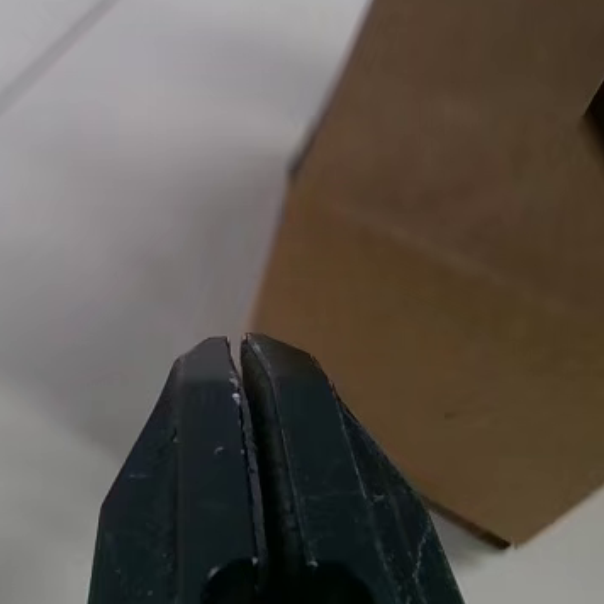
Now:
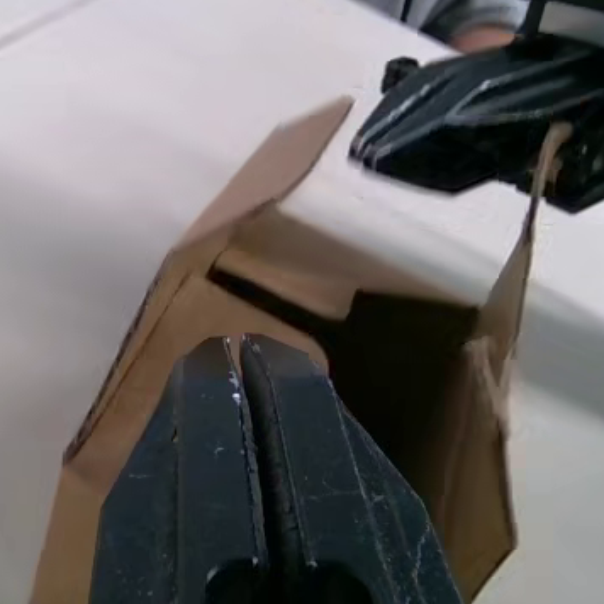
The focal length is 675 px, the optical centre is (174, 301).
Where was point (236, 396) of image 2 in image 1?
on the gripper
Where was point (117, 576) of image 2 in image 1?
on the gripper
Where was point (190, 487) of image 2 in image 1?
on the gripper
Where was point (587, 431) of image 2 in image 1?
out of view
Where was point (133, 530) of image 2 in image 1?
on the gripper
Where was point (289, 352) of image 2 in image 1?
on the gripper
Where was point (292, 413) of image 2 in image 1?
on the gripper
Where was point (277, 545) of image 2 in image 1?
on the gripper
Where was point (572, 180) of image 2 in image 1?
out of view
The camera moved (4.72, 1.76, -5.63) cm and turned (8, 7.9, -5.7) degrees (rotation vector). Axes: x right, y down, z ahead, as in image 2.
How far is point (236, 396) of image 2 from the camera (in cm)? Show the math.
In image 1: it moves with the camera, so can't triangulate
Estimated depth ≈ 7.4 cm
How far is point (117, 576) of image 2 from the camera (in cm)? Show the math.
In image 1: it moves with the camera, so can't triangulate
Estimated depth ≈ 5.7 cm
